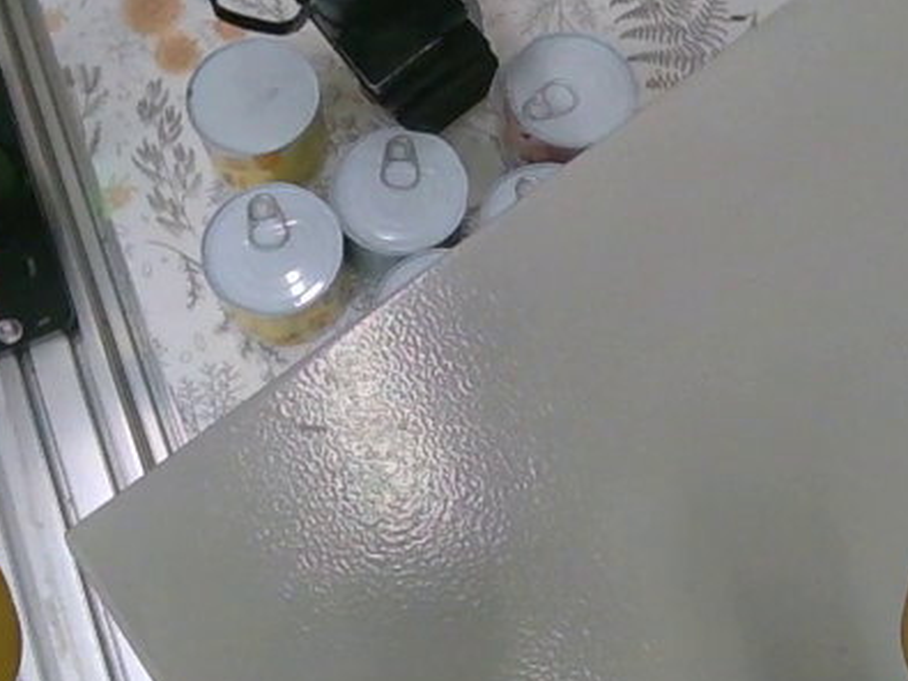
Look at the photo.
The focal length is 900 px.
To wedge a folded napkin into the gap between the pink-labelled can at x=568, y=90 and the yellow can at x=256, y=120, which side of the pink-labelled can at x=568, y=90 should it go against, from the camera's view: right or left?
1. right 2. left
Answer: 2
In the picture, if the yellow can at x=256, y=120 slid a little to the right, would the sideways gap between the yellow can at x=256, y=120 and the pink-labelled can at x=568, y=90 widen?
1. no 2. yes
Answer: 1
